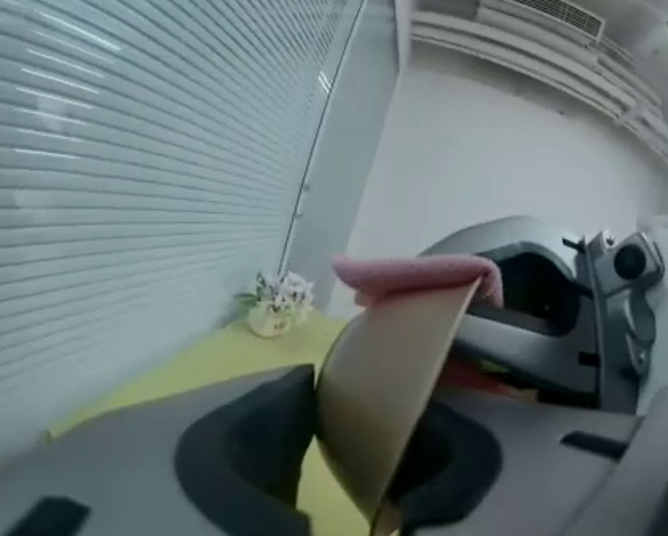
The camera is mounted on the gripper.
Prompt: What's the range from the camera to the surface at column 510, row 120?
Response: 151.2 centimetres

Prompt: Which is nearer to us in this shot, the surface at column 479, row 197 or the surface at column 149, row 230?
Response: The surface at column 149, row 230

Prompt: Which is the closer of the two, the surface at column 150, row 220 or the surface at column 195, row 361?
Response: The surface at column 150, row 220

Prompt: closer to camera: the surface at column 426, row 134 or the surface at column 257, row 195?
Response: The surface at column 257, row 195

